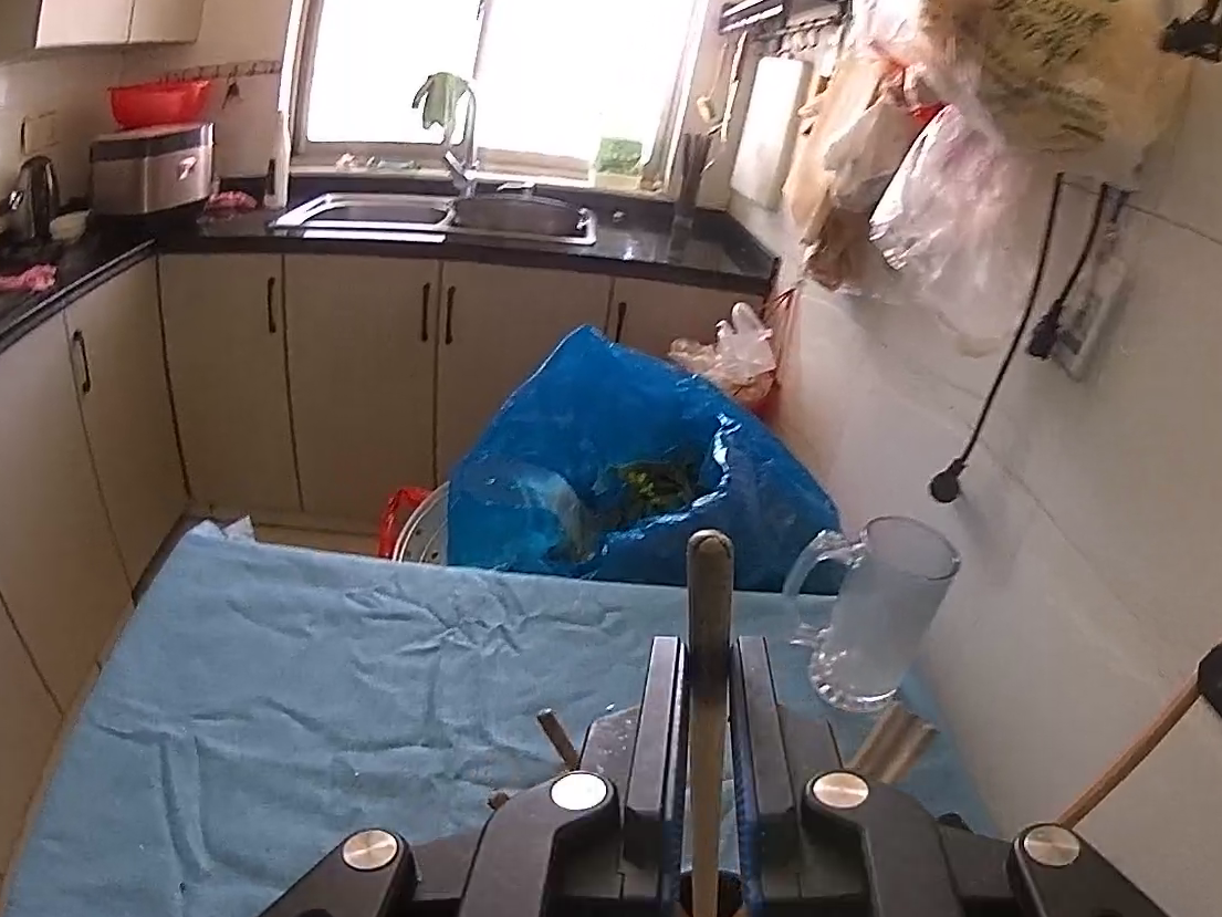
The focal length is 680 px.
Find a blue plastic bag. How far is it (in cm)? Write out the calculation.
Location: (540, 492)
Opposite edges: (478, 442), (811, 475)
Span in the image = √((811 - 478)² + (475 - 442)²) = 335 px
Physical span ≈ 40.7 cm
Distance from the camera = focal length × physical span / span in the image = 680 × 40.7 / 335 = 82.6 cm
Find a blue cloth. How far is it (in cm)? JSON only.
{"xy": [282, 701], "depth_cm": 40.9}
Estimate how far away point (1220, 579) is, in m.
0.396
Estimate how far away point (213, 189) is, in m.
1.362
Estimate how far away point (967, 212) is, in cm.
62.2
